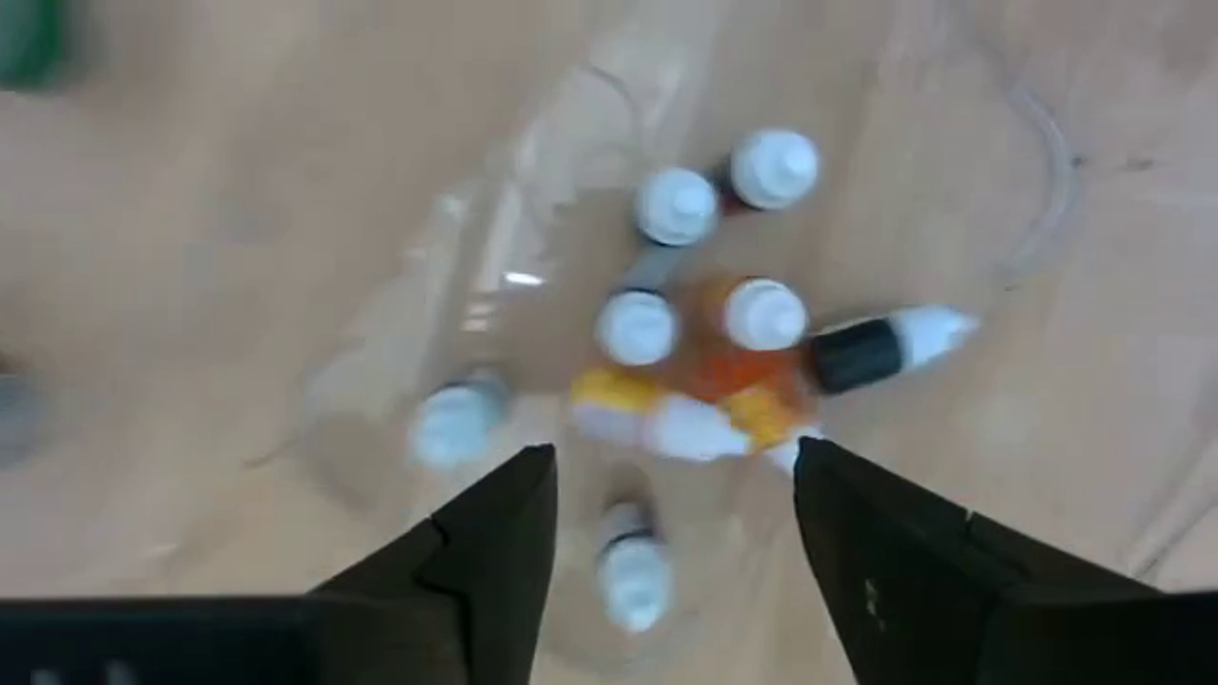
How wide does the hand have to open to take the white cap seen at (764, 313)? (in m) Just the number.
0.019
